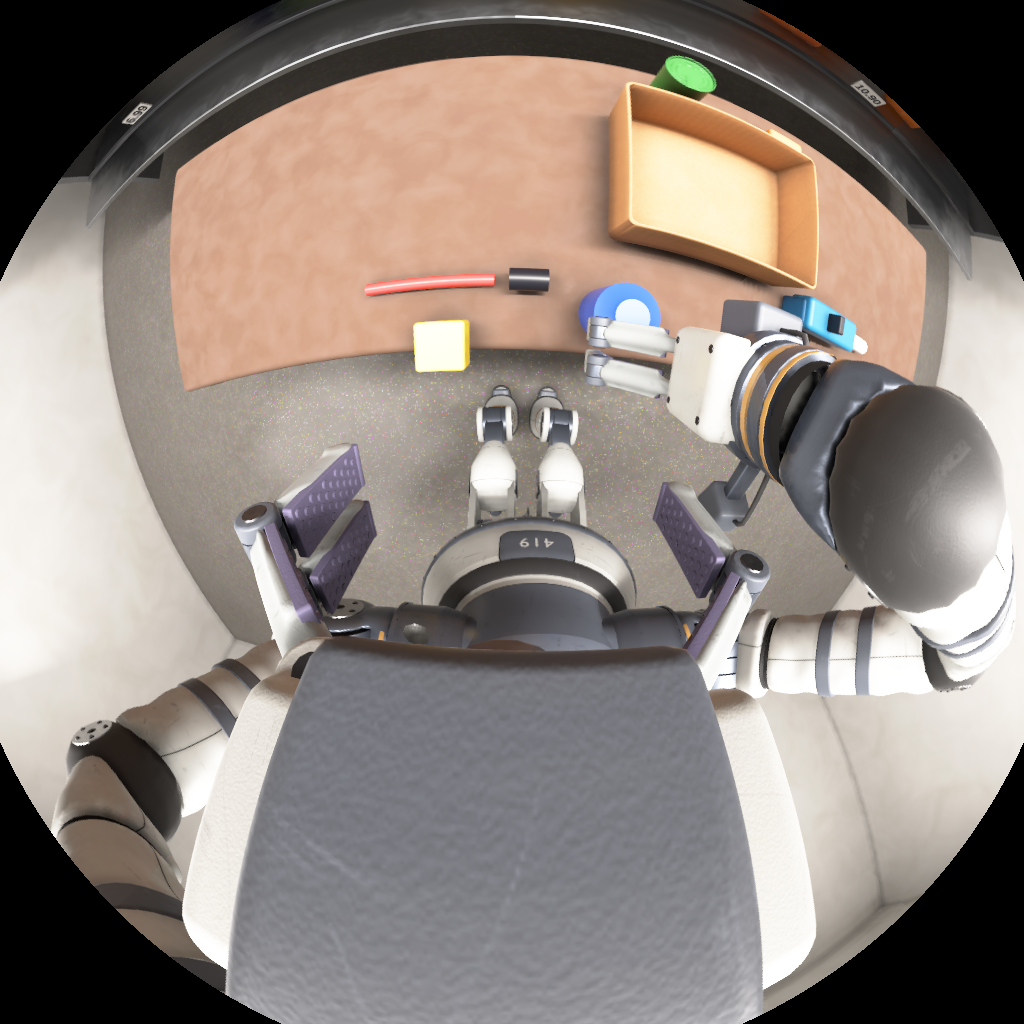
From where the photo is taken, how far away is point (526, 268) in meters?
0.308

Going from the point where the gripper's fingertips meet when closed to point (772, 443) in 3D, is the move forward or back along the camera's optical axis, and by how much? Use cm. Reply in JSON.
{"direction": "back", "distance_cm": 3.1}

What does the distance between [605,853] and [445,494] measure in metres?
1.460

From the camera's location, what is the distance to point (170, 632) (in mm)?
1565

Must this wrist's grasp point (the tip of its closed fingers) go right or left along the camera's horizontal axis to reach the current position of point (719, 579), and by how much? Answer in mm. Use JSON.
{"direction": "right", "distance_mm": 66}

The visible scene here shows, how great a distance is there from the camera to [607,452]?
51.76 inches

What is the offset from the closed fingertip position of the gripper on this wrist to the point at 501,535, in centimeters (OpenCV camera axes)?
(-1.4, 3.7, 30.4)

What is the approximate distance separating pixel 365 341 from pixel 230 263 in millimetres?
294

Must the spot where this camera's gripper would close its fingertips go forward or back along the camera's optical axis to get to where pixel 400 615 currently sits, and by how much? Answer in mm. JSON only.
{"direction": "forward", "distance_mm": 183}

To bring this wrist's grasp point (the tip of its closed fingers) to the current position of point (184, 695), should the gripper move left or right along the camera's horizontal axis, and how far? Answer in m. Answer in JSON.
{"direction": "left", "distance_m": 0.227}

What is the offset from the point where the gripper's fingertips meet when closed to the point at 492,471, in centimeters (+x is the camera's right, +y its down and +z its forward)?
(-4.1, -7.9, 57.8)

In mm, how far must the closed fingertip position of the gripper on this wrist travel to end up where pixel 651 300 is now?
277

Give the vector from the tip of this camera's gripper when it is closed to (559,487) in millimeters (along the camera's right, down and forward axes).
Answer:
(100, -45, 577)

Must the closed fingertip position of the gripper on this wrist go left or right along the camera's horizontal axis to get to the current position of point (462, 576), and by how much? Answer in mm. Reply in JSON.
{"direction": "left", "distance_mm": 60}

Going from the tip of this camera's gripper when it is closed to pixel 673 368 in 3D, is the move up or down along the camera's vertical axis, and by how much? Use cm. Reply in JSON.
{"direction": "up", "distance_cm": 7.0}

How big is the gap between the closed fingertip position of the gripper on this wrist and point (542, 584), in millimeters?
249

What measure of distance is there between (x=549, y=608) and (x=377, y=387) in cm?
116.7

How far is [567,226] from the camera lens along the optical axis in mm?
297

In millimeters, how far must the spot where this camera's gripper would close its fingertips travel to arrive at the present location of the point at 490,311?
330

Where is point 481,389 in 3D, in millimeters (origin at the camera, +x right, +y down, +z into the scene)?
(-112, -450, 1186)
